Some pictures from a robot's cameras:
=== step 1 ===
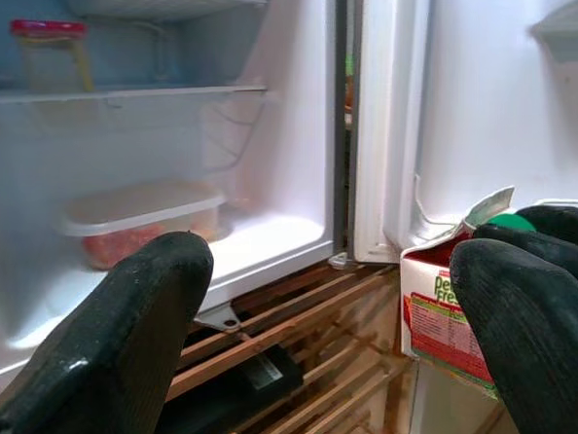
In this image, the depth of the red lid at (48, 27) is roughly 36 cm.
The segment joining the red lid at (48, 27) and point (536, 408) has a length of 44 cm.
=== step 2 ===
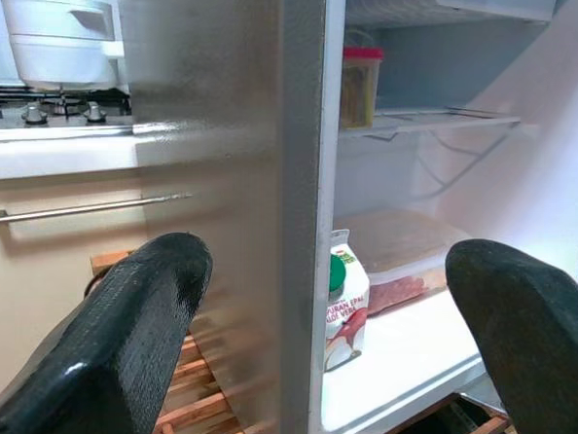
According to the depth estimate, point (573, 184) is 42 cm from the camera.
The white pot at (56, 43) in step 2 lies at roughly 75 cm from the camera.
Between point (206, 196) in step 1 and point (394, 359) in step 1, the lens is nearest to point (206, 196) in step 1.
